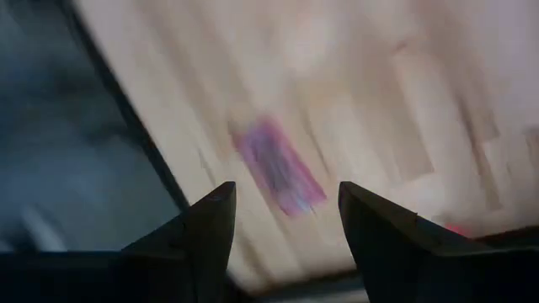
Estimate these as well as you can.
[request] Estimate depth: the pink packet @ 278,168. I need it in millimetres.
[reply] Maybe 308 millimetres.
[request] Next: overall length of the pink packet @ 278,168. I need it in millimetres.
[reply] I'd say 118 millimetres.
